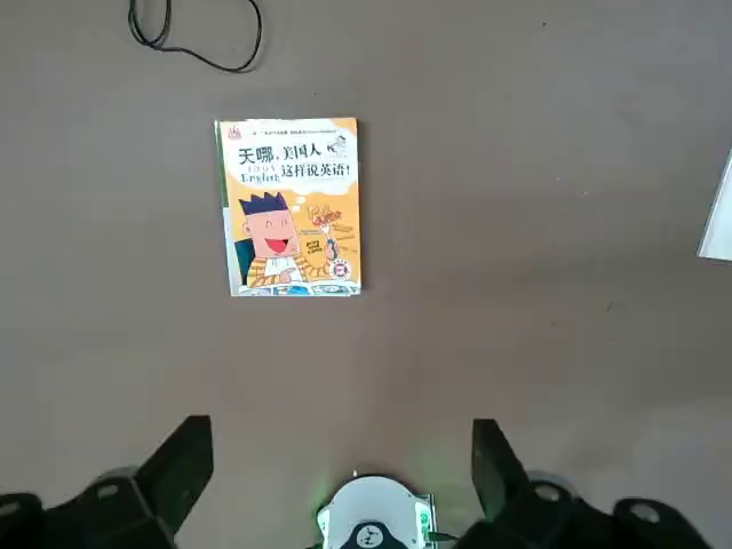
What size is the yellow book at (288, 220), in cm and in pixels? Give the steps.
Actual size ≈ 22.8 cm
Edges: (286, 120), (290, 294)
Apparent size = √((290 - 286)² + (294 - 120)²) = 174 px
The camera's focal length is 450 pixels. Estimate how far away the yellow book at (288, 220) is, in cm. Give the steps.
Distance from the camera = focal length · actual size / apparent size = 450 · 22.8 / 174 = 59.0 cm
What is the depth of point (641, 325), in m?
0.66
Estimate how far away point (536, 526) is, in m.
0.08
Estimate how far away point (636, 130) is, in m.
0.58
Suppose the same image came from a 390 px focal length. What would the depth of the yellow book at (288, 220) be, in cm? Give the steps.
Distance from the camera = focal length · actual size / apparent size = 390 · 22.8 / 174 = 51.1 cm
